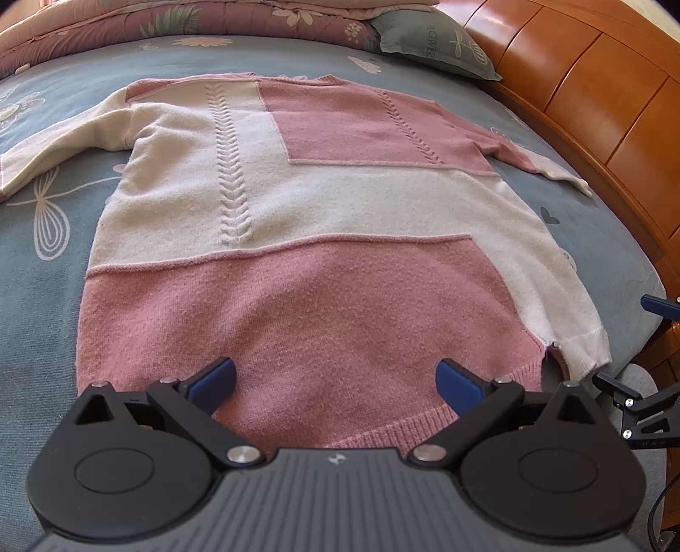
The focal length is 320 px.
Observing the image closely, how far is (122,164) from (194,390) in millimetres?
235

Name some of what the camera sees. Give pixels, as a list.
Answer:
- blue bed (46, 297)

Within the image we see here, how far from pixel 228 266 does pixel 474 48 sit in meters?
1.073

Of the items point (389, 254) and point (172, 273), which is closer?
point (172, 273)

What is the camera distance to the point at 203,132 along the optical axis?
0.268 metres

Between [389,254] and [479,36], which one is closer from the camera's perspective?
[389,254]

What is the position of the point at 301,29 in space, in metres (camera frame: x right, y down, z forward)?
(-0.101, -0.731, 0.676)

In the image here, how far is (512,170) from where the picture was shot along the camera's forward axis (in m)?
0.424

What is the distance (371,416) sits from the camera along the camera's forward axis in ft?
0.505

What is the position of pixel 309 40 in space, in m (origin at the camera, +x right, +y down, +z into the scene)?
(-0.079, -0.707, 0.708)

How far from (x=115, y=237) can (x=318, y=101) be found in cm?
30.4

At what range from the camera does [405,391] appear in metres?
0.168

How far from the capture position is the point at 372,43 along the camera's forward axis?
752 millimetres

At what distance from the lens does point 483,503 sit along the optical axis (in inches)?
1.65

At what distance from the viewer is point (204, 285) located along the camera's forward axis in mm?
169

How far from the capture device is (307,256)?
0.646 ft

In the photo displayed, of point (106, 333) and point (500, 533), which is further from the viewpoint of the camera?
point (106, 333)

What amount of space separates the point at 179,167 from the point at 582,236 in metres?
0.525
